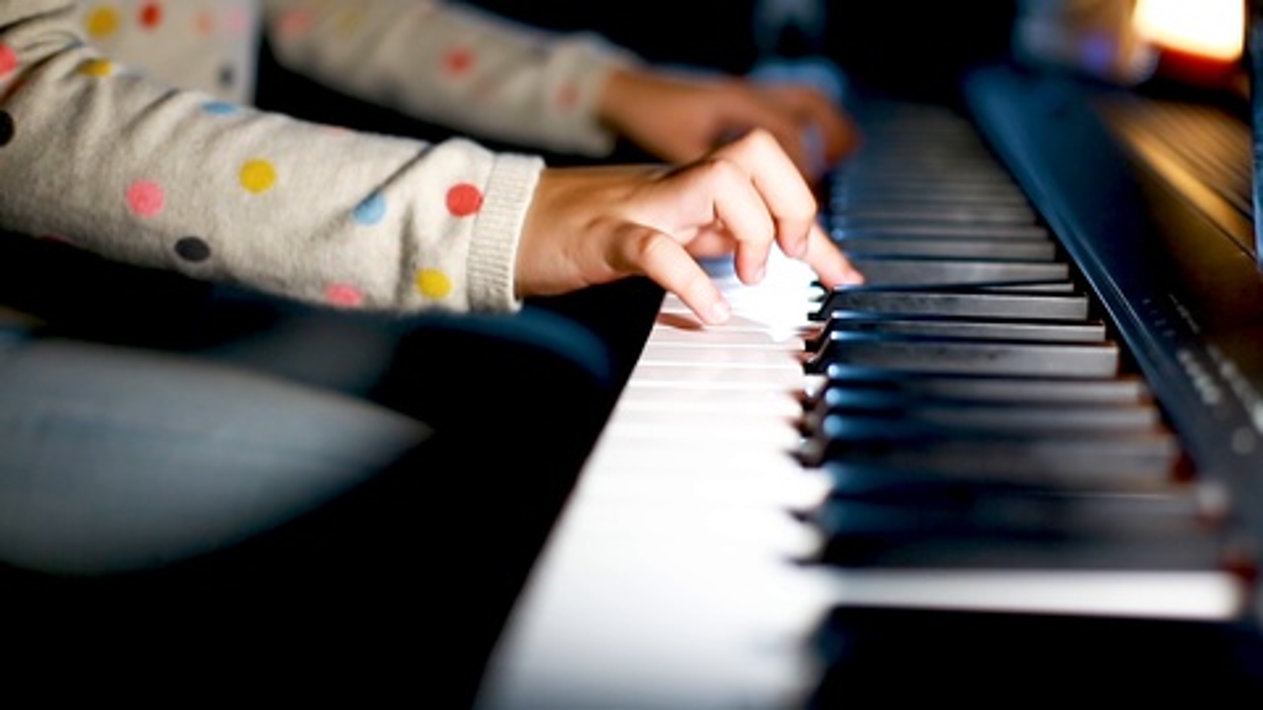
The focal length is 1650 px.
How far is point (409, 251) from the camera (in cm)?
43.9
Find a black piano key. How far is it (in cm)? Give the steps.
Pixel: (1011, 514)
Opposite edges: (801, 514), (1216, 514)
Span in the image = 1216 - 801 = 415 px
True span ≈ 8.5 cm
Depth = focal length * true span / span in the image = 1650 * 8.5 / 415 = 33.8 cm
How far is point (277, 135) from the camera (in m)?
0.448
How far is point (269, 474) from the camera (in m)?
0.438
